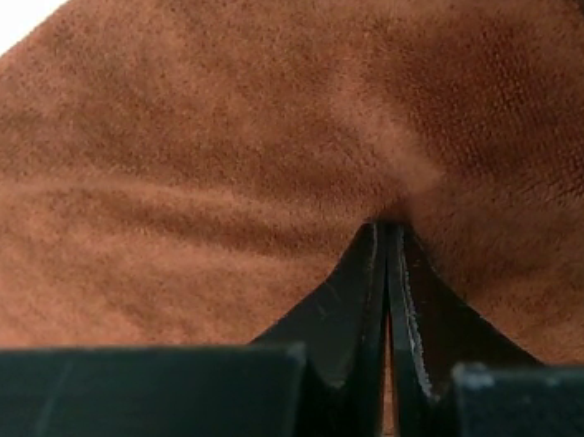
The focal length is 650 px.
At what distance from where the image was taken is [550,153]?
11.4 cm

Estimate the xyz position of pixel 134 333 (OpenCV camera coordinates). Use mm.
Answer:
(-44, 32, 199)

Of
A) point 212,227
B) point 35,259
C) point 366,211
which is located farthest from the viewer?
point 35,259

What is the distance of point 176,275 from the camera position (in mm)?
177

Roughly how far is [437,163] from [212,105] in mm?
49

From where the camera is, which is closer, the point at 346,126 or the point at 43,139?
the point at 346,126

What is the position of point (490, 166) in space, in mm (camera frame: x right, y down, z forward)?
(38, -10, 120)

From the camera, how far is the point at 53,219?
183mm

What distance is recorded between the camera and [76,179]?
16.9 cm

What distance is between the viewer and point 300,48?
0.406 ft

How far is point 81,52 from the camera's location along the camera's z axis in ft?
0.474

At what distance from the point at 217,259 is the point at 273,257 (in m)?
0.016

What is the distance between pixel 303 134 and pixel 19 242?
10.0 centimetres

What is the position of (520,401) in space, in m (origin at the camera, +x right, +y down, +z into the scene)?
(0.011, 0.009, 0.032)

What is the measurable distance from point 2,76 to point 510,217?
11.8cm

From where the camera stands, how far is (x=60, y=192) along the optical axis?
0.574ft

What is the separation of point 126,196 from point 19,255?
0.050m

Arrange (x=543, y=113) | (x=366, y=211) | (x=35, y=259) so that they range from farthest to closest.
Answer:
1. (x=35, y=259)
2. (x=366, y=211)
3. (x=543, y=113)

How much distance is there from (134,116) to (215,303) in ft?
0.179

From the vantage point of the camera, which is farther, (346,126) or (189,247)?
(189,247)

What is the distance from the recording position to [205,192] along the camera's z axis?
6.12 inches

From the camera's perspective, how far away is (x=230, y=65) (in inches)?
5.20
